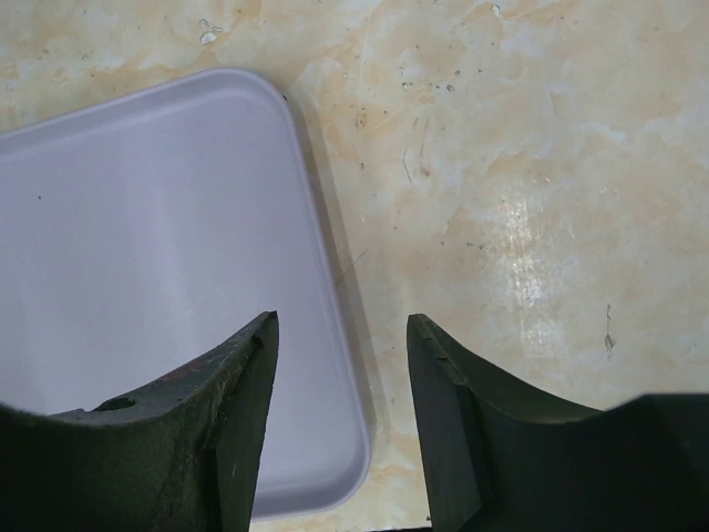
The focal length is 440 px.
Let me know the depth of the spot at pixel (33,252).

Approx. 23.2 centimetres

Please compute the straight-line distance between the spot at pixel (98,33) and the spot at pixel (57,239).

Approx. 10.9 centimetres

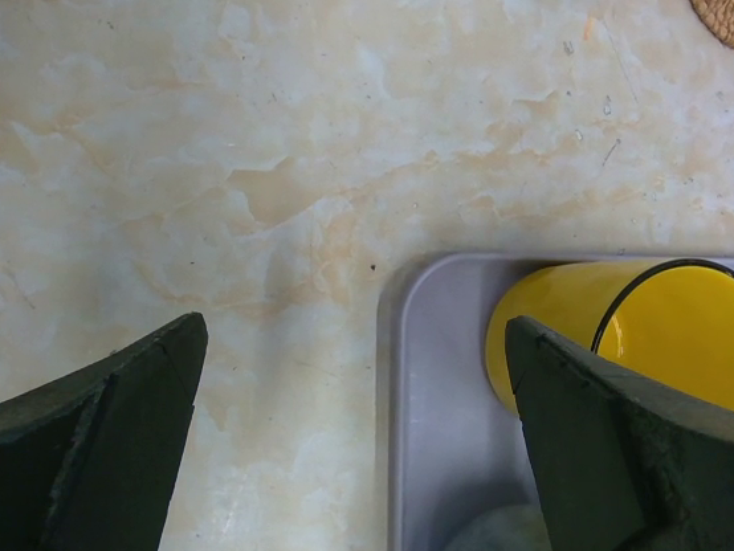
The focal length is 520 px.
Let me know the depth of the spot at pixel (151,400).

Approx. 11.2 centimetres

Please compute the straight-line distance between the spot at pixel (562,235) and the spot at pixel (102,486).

Approx. 24.6 centimetres

